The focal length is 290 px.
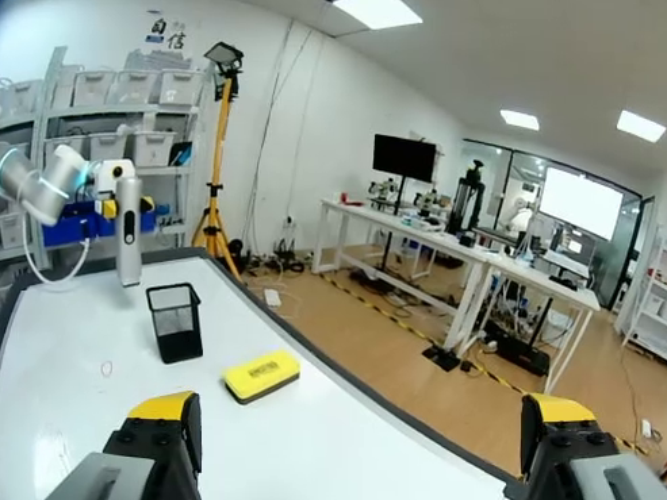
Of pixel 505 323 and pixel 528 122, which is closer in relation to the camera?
pixel 505 323

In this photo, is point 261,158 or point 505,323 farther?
point 261,158

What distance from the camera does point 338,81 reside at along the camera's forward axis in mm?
2943

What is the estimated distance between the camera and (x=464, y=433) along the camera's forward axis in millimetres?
1109

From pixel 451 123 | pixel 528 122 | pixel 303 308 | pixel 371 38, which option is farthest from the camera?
pixel 451 123

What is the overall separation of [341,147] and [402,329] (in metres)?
2.266

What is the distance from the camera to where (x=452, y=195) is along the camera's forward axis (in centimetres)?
567.5

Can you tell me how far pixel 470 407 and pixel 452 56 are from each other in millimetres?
3458

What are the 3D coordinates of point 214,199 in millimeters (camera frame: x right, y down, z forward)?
(-808, -352, 1799)

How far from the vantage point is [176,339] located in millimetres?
362

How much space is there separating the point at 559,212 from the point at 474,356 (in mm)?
1226

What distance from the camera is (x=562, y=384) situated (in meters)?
1.448

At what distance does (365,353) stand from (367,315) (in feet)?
1.619

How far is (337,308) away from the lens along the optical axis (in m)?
2.244

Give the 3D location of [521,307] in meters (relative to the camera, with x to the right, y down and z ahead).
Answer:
(1.849, 0.540, 2.335)

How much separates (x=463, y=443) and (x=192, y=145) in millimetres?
2395

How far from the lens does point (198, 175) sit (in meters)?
2.244

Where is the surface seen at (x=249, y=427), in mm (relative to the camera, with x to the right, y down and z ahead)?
(-108, 212, 288)

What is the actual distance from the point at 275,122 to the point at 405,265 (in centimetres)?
230.6

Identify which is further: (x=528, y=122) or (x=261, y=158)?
(x=528, y=122)

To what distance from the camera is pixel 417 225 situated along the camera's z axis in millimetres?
2017

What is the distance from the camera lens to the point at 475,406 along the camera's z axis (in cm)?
130.0

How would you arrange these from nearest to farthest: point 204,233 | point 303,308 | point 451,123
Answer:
point 204,233
point 303,308
point 451,123
